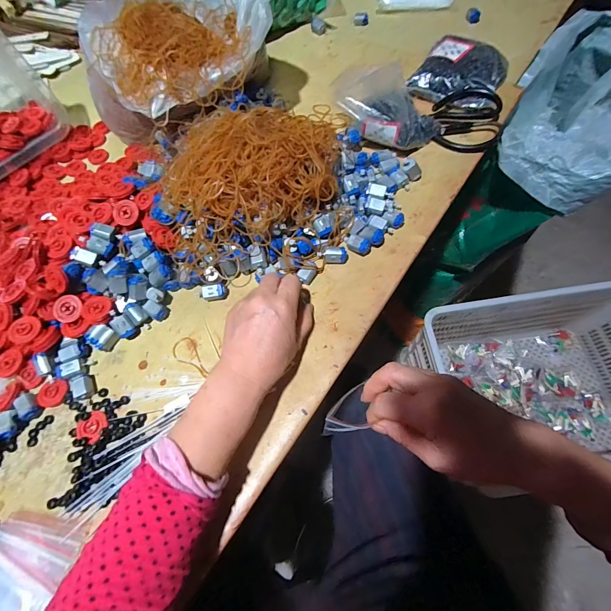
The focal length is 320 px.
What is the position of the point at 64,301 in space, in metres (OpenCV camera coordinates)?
(-0.283, -0.005, 0.379)

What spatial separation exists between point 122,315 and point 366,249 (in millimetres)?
302

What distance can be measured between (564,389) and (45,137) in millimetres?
1368

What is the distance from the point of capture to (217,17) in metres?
0.446

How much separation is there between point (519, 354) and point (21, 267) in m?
1.214

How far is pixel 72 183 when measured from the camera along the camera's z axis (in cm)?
49.7

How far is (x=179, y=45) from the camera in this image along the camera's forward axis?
1.410ft

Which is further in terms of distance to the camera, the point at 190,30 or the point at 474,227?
the point at 474,227

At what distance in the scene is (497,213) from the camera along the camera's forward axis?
1.836ft

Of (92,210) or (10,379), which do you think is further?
(92,210)

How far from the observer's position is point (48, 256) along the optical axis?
1.265 feet

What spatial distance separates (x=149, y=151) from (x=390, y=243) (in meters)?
0.407

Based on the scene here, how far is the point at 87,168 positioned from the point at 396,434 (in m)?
0.594

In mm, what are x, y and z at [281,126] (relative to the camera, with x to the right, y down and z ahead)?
(-29, -213, 383)

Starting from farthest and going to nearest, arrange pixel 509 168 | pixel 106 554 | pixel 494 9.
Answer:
1. pixel 494 9
2. pixel 509 168
3. pixel 106 554

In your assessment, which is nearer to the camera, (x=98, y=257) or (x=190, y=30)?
(x=98, y=257)

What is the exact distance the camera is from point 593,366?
99.2 centimetres

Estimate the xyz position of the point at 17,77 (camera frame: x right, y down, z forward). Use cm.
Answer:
(-45.8, -36.3, 51.4)

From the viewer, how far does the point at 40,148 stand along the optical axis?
508mm

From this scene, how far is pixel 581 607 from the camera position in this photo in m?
0.794

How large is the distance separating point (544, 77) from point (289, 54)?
1.427ft

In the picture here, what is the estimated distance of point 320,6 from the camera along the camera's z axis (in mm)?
607

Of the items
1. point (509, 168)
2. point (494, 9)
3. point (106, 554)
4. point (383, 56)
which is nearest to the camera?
point (106, 554)
